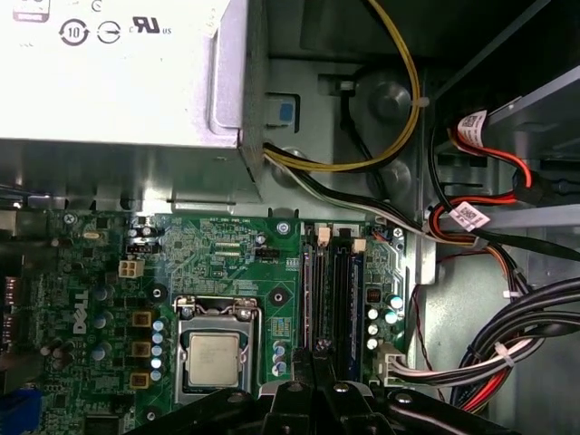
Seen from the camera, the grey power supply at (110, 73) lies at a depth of 0.085 metres.
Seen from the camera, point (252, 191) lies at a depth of 0.167 metres.
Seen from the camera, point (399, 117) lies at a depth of 0.242 metres.
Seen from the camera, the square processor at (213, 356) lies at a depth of 0.216 metres.
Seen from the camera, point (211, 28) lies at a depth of 0.086 metres.
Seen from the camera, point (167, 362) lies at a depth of 0.216 metres.
